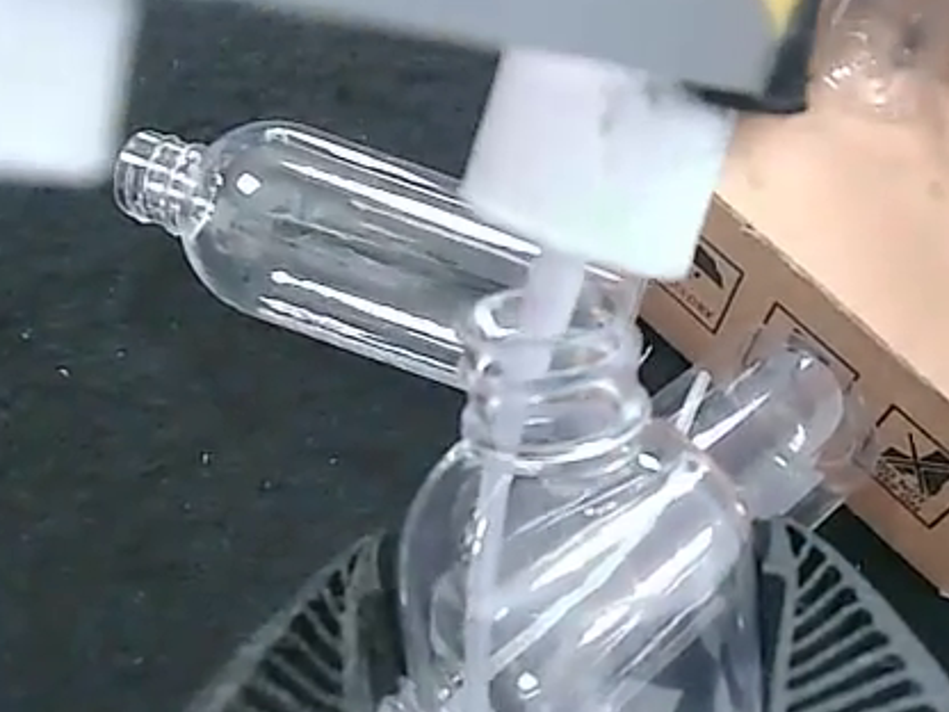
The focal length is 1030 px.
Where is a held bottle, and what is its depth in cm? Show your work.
Pixel: (322, 247)
Endpoints: (282, 327), (348, 140)
Apparent size = sqrt((348 - 282)^2 + (327 - 140)^2) = 198 px
Physical size: about 4.1 cm
Depth = focal length * physical size / apparent size = 1030 * 4.1 / 198 = 21.3 cm
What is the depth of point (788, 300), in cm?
21.0
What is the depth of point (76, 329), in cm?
22.1
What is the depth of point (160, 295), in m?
0.229
